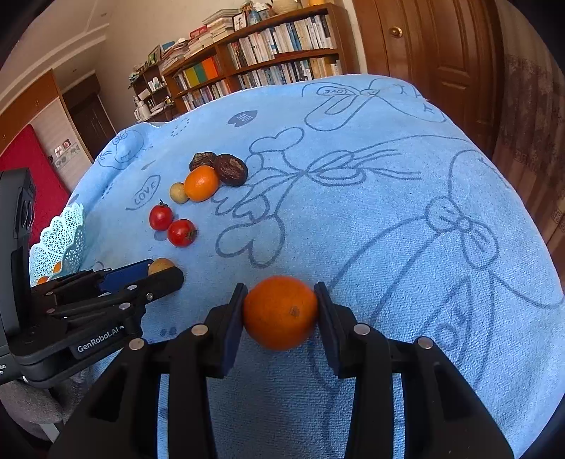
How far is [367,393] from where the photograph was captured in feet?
0.147

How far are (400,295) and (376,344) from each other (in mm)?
62

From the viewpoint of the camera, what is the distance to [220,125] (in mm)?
394

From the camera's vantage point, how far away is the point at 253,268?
0.509ft

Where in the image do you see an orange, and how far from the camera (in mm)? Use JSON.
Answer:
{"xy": [281, 313], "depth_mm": 94}

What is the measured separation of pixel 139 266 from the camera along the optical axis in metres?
0.159

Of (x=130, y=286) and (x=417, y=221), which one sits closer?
(x=130, y=286)

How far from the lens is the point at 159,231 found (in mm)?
218

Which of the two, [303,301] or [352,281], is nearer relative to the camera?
[303,301]

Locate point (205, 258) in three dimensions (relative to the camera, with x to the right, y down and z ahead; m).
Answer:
(-0.062, 0.022, 0.173)

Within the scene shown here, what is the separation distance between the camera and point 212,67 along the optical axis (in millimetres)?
1266

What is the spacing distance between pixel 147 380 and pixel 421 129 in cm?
34.5

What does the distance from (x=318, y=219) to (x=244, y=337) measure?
104 millimetres

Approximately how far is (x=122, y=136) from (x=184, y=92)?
1610 millimetres

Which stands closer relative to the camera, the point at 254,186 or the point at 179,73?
the point at 254,186

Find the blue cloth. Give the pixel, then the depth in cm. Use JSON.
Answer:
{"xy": [388, 198], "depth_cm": 16.5}

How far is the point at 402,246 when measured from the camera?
0.439 ft

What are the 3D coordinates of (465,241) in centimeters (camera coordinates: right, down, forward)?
(13.6, 0.7, 11.7)

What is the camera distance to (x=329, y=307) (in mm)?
92
